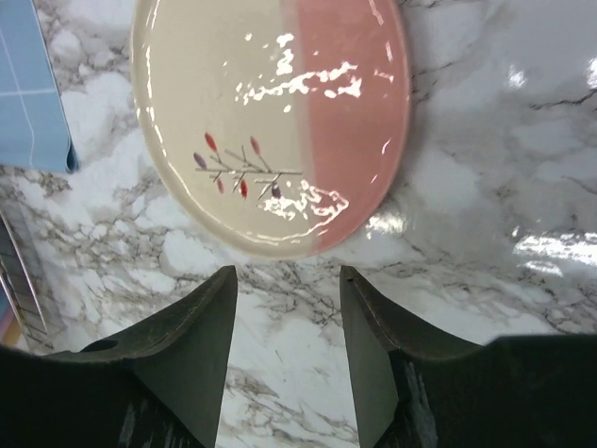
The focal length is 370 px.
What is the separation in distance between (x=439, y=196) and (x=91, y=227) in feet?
1.225

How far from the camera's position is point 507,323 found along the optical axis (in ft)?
0.675

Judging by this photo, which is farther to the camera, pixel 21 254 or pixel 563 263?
pixel 21 254

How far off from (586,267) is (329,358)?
182mm

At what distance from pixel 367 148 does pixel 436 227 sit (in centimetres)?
5.9

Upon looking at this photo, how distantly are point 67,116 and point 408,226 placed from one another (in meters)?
0.342

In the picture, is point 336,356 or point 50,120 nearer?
point 336,356

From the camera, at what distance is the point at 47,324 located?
0.593 meters

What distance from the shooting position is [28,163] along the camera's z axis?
41.2cm

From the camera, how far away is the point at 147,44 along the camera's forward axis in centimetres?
27.1

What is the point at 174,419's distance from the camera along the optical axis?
0.255ft

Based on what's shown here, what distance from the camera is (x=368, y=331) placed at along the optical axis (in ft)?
0.278

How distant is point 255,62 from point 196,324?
0.181 m

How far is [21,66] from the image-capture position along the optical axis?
370 mm

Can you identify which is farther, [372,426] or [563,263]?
[563,263]

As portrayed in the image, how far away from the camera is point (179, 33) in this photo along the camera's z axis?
0.251 m

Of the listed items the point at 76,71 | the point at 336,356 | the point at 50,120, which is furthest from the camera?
the point at 50,120

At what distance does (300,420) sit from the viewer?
13.20 inches

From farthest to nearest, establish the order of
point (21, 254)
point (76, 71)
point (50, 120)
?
point (21, 254), point (50, 120), point (76, 71)

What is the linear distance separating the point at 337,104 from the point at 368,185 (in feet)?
0.159

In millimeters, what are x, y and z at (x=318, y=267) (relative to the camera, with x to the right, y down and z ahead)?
(14, 31, 263)

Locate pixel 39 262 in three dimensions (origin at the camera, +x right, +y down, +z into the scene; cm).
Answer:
(-36.8, 5.5, 52.4)

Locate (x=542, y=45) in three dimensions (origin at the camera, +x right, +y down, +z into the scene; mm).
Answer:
(105, -77, 157)
